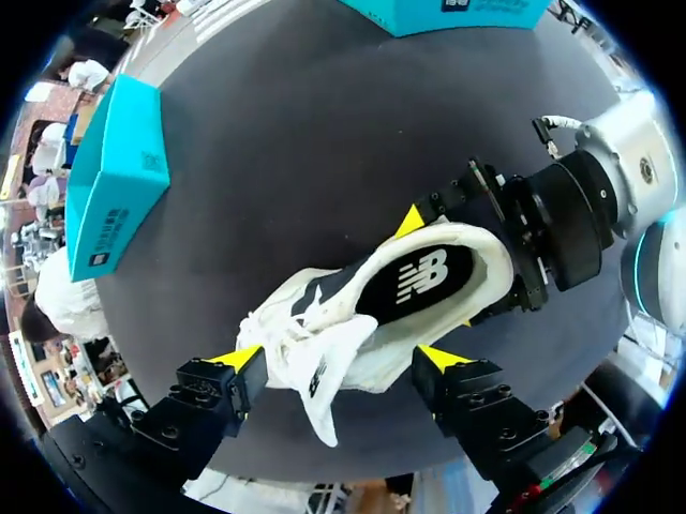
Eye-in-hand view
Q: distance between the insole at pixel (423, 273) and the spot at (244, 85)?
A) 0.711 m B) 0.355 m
B
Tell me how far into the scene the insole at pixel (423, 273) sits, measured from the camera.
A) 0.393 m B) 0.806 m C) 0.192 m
C
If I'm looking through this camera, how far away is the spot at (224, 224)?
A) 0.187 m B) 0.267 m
B
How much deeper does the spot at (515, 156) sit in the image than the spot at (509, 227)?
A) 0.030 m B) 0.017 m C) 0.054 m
C
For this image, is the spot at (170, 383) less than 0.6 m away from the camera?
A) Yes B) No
A
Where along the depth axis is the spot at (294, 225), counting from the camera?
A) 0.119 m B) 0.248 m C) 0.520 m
B
